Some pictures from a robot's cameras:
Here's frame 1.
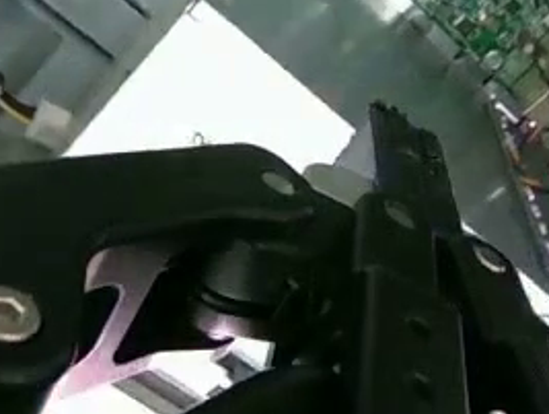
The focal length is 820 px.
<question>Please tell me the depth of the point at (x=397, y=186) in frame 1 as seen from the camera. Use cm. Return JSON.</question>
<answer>{"answer_cm": 13.7}</answer>
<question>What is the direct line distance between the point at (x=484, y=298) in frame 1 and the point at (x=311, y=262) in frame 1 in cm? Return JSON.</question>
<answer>{"answer_cm": 2.5}</answer>
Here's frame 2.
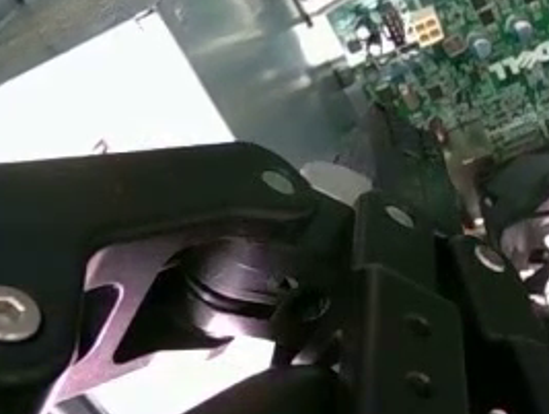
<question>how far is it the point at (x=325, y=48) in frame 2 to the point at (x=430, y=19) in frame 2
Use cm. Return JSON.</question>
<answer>{"answer_cm": 4.3}</answer>
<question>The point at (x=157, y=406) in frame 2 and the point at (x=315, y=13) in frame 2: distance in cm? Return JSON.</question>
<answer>{"answer_cm": 16.5}</answer>
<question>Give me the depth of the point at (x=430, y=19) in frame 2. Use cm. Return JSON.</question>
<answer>{"answer_cm": 31.1}</answer>
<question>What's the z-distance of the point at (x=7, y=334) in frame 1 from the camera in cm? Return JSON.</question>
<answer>{"answer_cm": 7.5}</answer>
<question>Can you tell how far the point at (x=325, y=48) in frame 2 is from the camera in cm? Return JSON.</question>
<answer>{"answer_cm": 32.5}</answer>
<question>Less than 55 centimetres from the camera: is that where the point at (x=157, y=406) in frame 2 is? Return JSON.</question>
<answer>{"answer": true}</answer>
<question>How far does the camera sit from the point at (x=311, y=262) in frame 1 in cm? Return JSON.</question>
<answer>{"answer_cm": 11.5}</answer>
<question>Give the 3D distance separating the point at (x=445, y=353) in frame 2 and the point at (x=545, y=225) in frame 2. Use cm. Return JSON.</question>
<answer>{"answer_cm": 18.6}</answer>
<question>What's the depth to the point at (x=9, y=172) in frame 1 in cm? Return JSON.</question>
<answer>{"answer_cm": 9.5}</answer>
